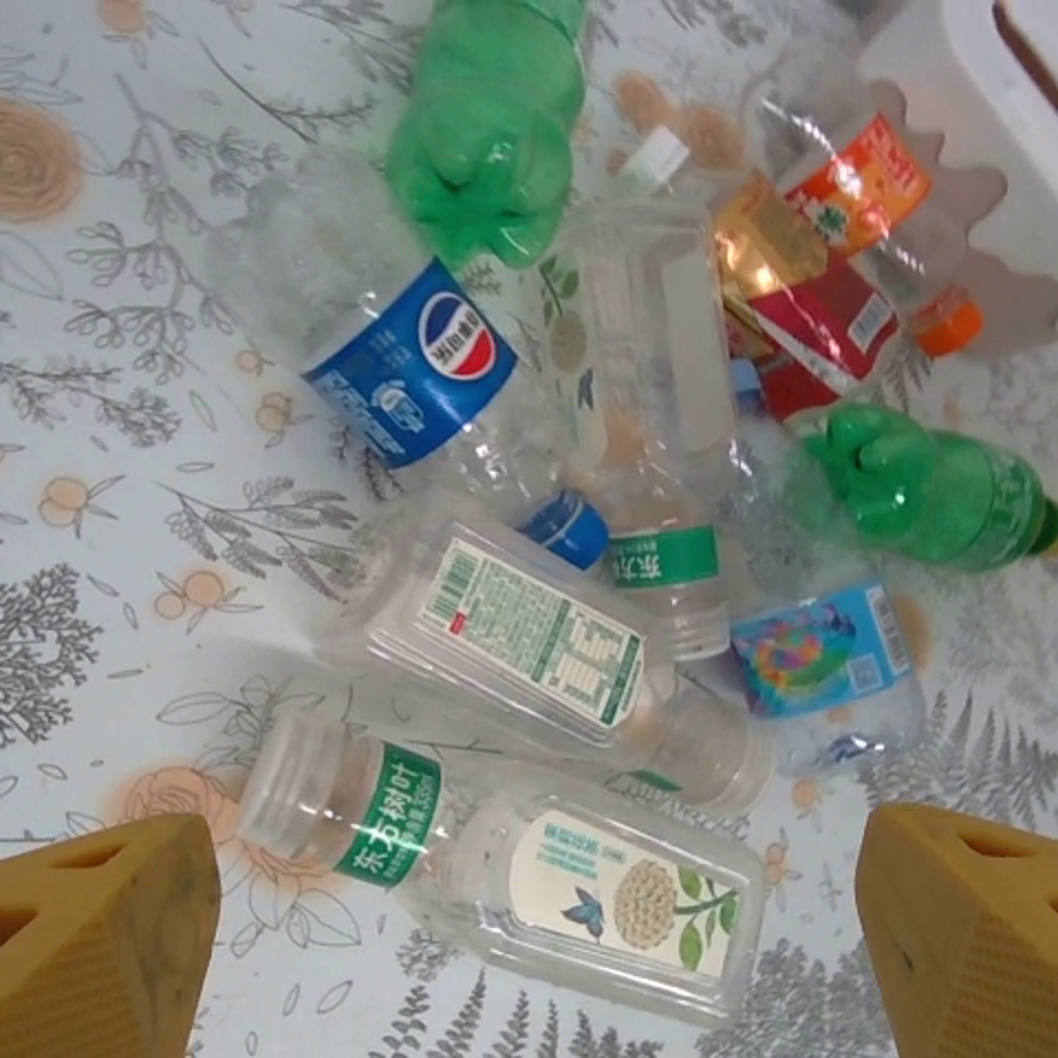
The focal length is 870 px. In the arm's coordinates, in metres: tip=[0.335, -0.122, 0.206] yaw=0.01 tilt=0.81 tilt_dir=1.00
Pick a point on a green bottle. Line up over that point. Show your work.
Green bottle: pixel (481, 142)
Going straight down, the gripper lands at: (218, 764)
Error right in the picture ≈ 0.057 m
Error up in the picture ≈ 0.188 m
Picture right, in the arm's axes = (cos(yaw), sin(yaw)) = (cos(0.01), sin(0.01)) = (1.000, 0.010)
Picture up, in the arm's axes = (-sin(yaw), cos(yaw)) = (-0.010, 1.000)
Move = error right · picture right + error up · picture up = 0.057 · (1.000, 0.010) + 0.188 · (-0.010, 1.000) = (0.055, 0.189) m
Target = tip + move = (0.335, -0.122) + (0.055, 0.189) = (0.390, 0.067) m
Distance to move = √(0.055² + 0.189²) = 0.197 m
Lined up before moving (within 0.02 m)? 0.197 ≥ 0.02, so no
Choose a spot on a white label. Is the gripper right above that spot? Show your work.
White label: pixel (497, 611)
Going straight down, the gripper lands at: (218, 764)
Error right in the picture ≈ 0.065 m
Error up in the picture ≈ 0.043 m
Picture right, in the arm's axes = (cos(yaw), sin(yaw)) = (cos(0.01), sin(0.01)) = (1.000, 0.010)
Picture up, in the arm's axes = (-sin(yaw), cos(yaw)) = (-0.010, 1.000)
Move = error right · picture right + error up · picture up = 0.065 · (1.000, 0.010) + 0.043 · (-0.010, 1.000) = (0.065, 0.044) m
Target = tip + move = (0.335, -0.122) + (0.065, 0.044) = (0.400, -0.078) m
Distance to move = √(0.065² + 0.044²) = 0.078 m
Lined up (within 0.02 m)? 0.078 ≥ 0.02, so no
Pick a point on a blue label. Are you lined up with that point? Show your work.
Blue label: pixel (428, 364)
Going straight down, the gripper lands at: (218, 764)
Error right in the picture ≈ 0.043 m
Error up in the picture ≈ 0.115 m
Picture right, in the arm's axes = (cos(yaw), sin(yaw)) = (cos(0.01), sin(0.01)) = (1.000, 0.010)
Picture up, in the arm's axes = (-sin(yaw), cos(yaw)) = (-0.010, 1.000)
Move = error right · picture right + error up · picture up = 0.043 · (1.000, 0.010) + 0.115 · (-0.010, 1.000) = (0.042, 0.115) m
Target = tip + move = (0.335, -0.122) + (0.042, 0.115) = (0.377, -0.007) m
Distance to move = √(0.042² + 0.115²) = 0.122 m
Lined up (within 0.02 m)? 0.122 ≥ 0.02, so no
